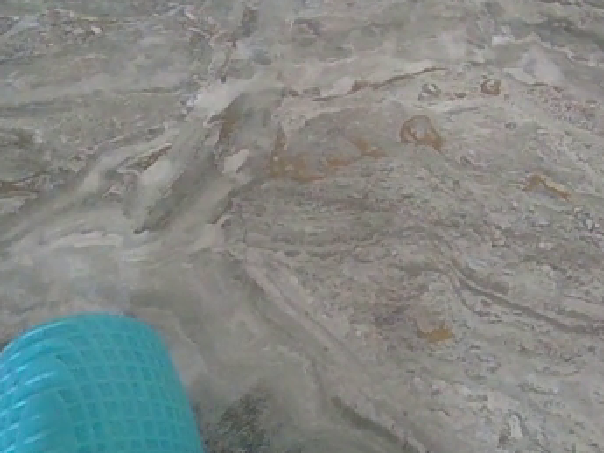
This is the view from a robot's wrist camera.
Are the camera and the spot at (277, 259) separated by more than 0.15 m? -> Yes
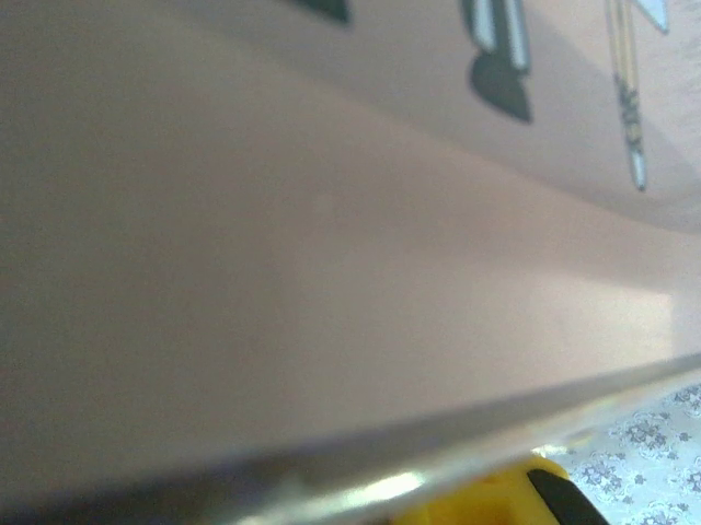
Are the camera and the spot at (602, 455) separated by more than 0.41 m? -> Yes
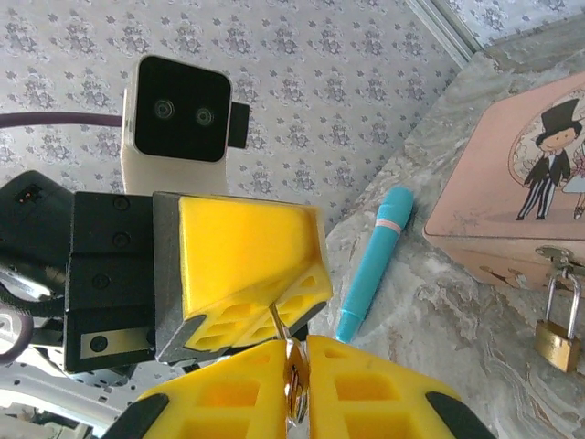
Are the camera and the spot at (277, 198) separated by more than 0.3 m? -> Yes
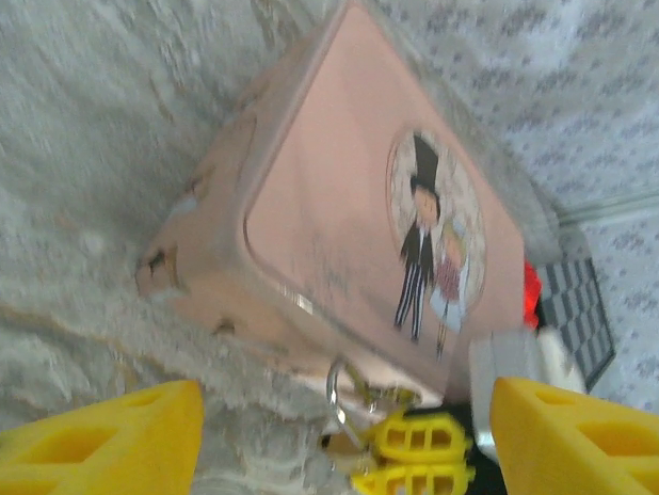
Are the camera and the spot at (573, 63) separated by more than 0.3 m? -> Yes
